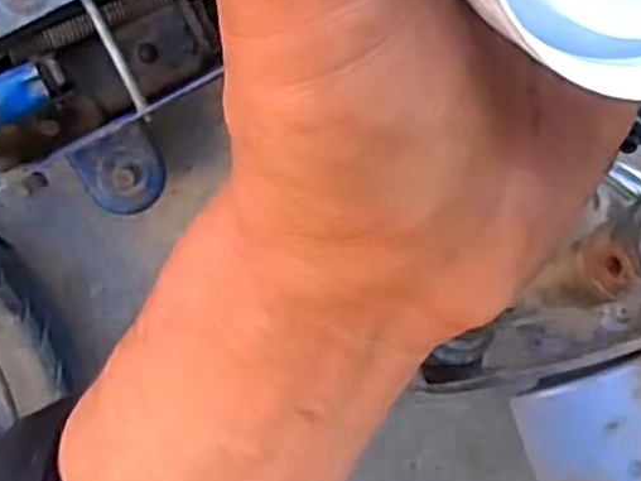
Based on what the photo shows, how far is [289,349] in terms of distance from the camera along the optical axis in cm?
15.5

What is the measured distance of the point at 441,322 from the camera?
6.31 inches

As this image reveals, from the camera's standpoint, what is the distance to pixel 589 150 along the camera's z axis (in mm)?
161

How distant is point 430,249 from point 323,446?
0.057m

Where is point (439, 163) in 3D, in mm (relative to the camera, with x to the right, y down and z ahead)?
(18, -12, 126)

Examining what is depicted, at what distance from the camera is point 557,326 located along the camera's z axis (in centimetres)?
38.2

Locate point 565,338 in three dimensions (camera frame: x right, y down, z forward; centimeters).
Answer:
(11.0, 4.3, 37.8)

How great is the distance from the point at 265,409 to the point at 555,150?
0.074 m

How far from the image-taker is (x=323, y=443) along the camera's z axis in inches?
6.82

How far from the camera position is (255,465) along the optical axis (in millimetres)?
171

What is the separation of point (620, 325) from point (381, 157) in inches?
11.68

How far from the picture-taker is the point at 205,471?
17.0 cm

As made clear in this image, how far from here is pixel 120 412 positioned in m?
0.176

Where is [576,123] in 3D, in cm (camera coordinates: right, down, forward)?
(4.9, -2.3, 15.7)

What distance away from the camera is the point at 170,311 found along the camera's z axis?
6.40 inches
